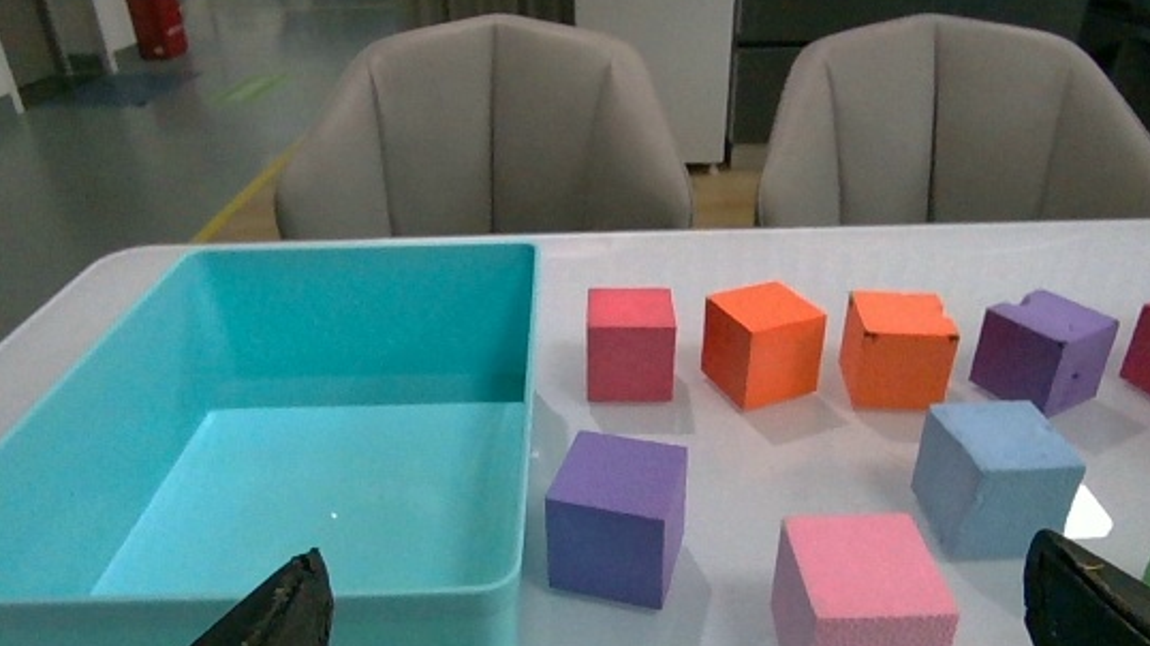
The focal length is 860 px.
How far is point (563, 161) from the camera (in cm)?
103.4
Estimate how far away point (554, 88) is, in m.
1.018
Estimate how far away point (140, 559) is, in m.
0.460
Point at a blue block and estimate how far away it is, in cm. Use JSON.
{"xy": [997, 475], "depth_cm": 41.9}
